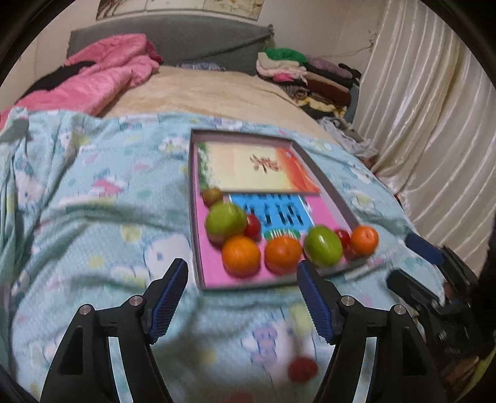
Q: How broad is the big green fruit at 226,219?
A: 4.2 cm
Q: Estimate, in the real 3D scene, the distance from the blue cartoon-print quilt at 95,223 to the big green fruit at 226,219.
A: 16.2 cm
